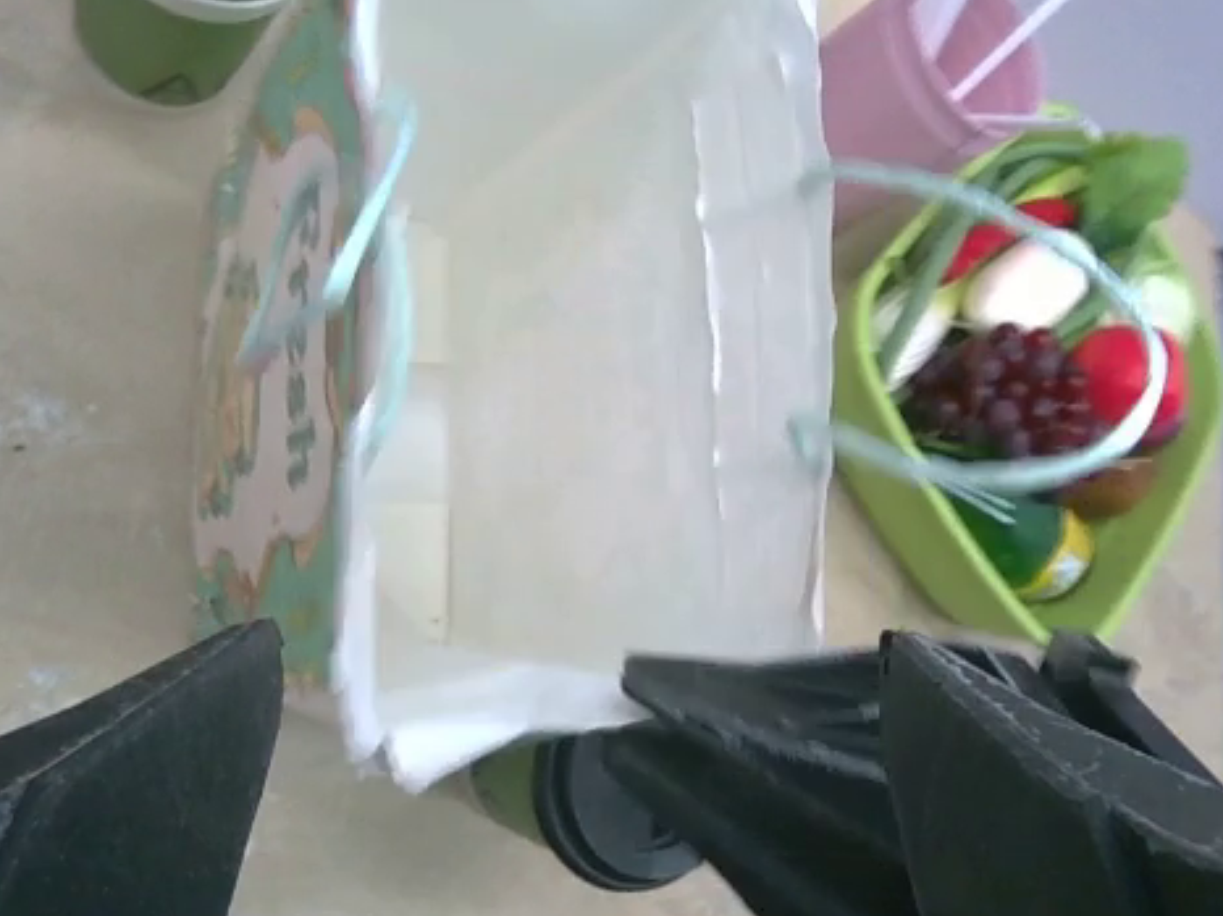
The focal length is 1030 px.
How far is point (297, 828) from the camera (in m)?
0.427
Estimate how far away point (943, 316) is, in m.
0.640
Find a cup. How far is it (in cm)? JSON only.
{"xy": [893, 111], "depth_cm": 53.9}
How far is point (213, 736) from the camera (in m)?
0.123
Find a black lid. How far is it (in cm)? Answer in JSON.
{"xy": [602, 833], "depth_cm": 37.5}
